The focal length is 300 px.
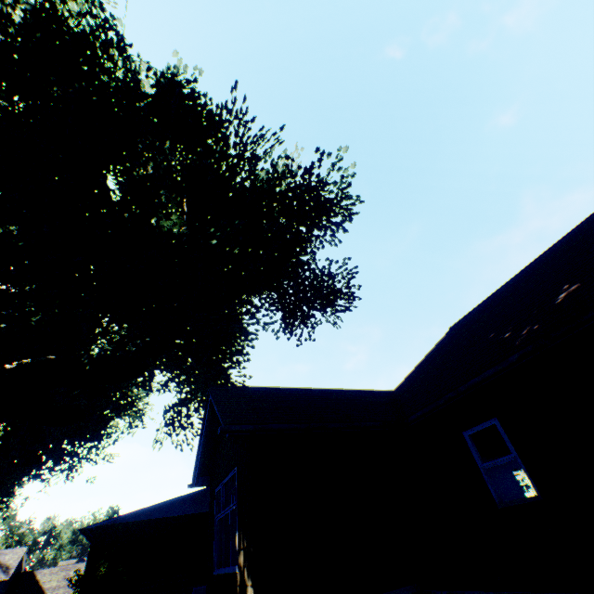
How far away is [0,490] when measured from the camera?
1374cm

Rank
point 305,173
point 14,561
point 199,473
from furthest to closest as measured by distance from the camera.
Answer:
point 14,561 > point 305,173 > point 199,473

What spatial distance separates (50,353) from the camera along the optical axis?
1507cm

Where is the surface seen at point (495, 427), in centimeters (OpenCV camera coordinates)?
(714, 470, 1070)

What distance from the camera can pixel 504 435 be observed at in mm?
6605

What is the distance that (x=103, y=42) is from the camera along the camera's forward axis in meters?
12.3

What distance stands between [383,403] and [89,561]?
957 inches

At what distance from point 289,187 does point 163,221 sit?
8.13 meters

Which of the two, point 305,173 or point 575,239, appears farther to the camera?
point 305,173

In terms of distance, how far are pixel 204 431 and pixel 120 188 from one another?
1039cm

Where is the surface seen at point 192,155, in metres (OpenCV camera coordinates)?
(-5.78, -7.84, 16.45)

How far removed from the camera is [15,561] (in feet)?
162

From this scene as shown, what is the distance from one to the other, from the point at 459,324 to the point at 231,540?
11.5 metres

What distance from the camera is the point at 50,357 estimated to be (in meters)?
12.9

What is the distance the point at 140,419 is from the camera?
2602cm

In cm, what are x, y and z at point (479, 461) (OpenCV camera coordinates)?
(432, 390, 703)

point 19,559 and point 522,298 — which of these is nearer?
point 522,298

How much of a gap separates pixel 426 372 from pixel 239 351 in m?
12.3

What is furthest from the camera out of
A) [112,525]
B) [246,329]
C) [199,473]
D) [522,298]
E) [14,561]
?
[14,561]

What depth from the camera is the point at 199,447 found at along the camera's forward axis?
10.6m

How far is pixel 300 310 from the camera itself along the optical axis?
55.0ft

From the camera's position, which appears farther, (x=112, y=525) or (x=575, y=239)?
(x=112, y=525)

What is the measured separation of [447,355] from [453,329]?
10.6 feet
